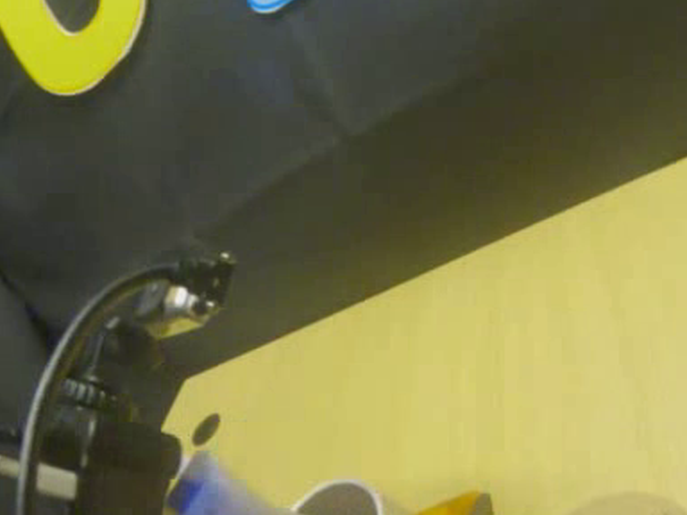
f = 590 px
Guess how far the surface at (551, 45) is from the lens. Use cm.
~47.6 centimetres.

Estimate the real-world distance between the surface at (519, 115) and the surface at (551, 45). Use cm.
~8.6 centimetres.

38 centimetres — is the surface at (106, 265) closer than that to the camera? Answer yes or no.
No.

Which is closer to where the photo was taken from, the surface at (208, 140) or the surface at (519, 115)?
The surface at (519, 115).

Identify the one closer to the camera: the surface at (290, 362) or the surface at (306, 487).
The surface at (306, 487).

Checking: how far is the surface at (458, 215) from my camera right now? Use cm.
~61.5 centimetres.

